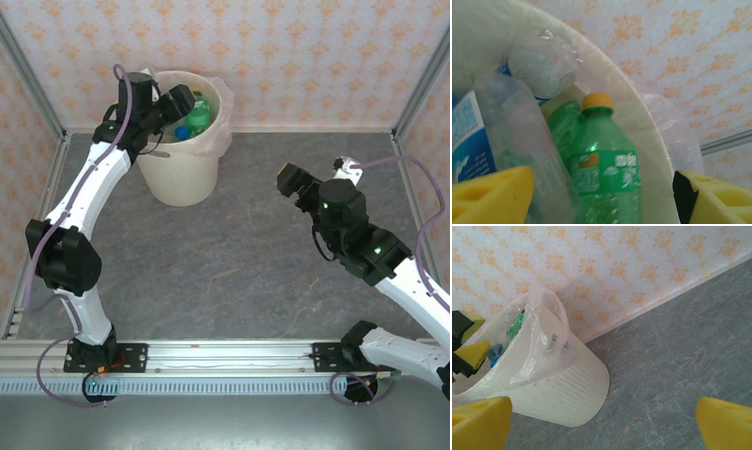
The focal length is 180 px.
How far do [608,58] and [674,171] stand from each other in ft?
0.428

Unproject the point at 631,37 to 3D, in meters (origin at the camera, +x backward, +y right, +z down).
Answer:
(-0.321, 0.055, -0.132)

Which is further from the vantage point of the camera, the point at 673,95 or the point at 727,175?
the point at 727,175

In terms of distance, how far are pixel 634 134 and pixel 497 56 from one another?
16.7cm

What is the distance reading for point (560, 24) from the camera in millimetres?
174

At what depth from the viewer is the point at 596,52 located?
193 millimetres

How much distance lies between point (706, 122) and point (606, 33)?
47.4 cm

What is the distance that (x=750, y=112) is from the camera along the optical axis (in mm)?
546

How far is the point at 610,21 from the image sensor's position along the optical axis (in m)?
0.296

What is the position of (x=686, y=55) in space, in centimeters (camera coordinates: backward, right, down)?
(-35.8, 17.0, -11.2)

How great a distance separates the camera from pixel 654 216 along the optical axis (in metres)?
0.165

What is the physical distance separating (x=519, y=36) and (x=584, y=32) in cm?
15.7

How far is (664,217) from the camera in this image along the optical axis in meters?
0.158

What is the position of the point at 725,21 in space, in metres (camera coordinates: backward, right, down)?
(-0.300, 0.207, -0.150)

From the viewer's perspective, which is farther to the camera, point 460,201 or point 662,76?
point 662,76

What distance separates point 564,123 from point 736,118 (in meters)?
0.605

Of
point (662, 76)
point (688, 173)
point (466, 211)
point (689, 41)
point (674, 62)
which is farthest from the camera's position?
point (662, 76)

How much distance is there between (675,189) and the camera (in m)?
0.089

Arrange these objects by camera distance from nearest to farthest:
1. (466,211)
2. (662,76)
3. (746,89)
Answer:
(466,211) → (662,76) → (746,89)

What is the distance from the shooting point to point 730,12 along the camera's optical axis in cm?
28.7

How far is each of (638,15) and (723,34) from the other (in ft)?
0.529

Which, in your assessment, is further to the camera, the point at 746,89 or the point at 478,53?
the point at 746,89

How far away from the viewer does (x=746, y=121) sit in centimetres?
59.4
